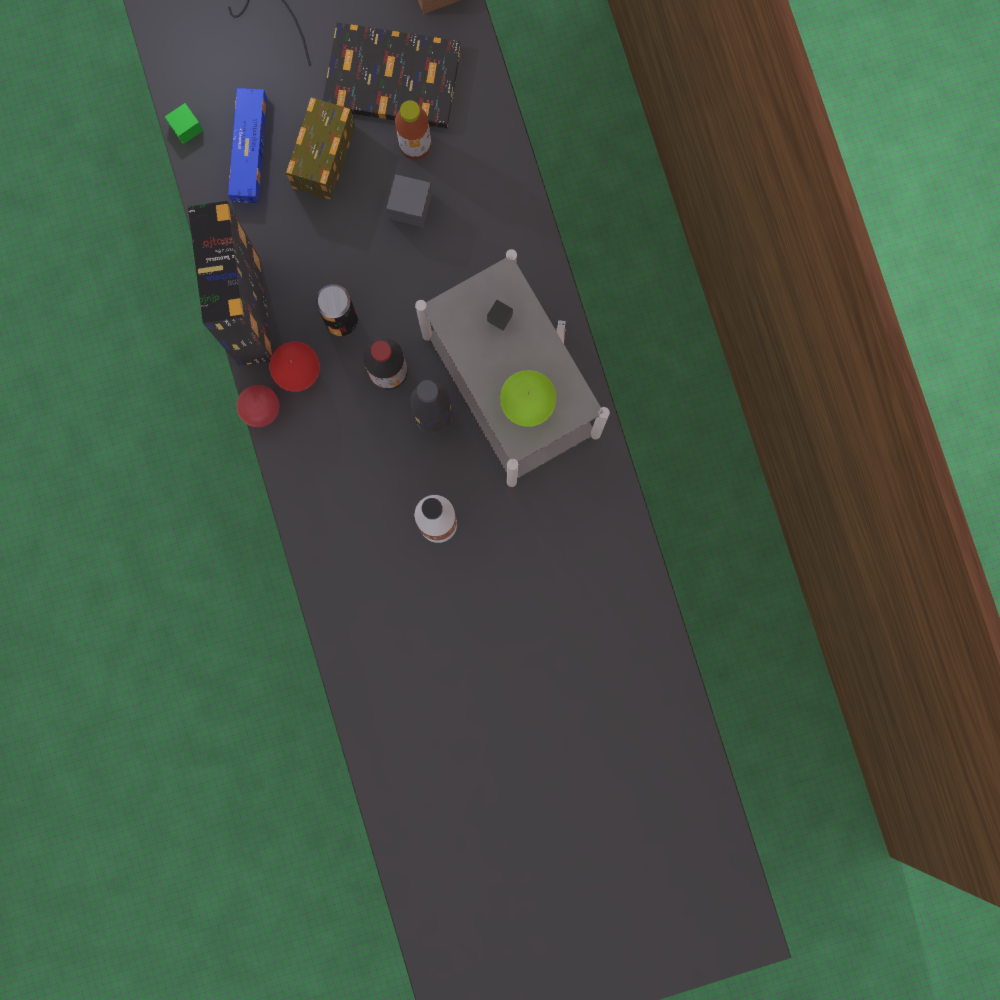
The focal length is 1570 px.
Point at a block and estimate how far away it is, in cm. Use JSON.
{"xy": [499, 315], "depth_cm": 226.9}
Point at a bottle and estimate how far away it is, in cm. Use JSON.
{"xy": [385, 363], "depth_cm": 237.7}
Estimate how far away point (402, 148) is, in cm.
252.3
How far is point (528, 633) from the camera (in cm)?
246.5
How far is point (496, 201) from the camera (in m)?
2.54
